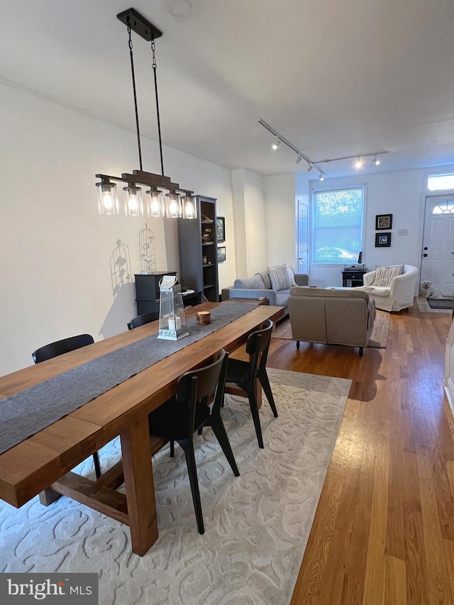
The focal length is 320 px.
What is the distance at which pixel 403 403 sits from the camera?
2.76m

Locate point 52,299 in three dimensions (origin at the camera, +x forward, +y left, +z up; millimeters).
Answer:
(3053, 1651, 27)

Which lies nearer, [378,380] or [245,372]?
[245,372]

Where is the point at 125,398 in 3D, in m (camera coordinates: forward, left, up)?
(1.33, 0.42, -0.40)

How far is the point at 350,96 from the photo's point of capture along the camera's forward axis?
3.07 metres

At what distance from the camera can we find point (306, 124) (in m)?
3.81

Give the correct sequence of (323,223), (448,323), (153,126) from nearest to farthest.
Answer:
(153,126) < (448,323) < (323,223)

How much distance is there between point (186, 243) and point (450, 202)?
575 cm

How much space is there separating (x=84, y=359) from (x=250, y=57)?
2383mm

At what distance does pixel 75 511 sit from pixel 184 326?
3.97 ft

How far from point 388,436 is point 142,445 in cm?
181

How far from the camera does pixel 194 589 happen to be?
4.44ft

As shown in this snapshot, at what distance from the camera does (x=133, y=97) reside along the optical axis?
2.93 meters

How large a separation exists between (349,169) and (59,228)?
18.7ft

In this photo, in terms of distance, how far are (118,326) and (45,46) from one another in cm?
257

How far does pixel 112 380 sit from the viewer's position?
1.51 meters

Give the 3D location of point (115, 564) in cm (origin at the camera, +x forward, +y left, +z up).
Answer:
(147, 51, -119)

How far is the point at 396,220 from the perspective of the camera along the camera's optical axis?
712 centimetres

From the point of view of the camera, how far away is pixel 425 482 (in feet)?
6.20

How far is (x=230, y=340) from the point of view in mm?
2021

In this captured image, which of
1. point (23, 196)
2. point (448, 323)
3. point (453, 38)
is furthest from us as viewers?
point (448, 323)

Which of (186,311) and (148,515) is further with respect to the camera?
(186,311)
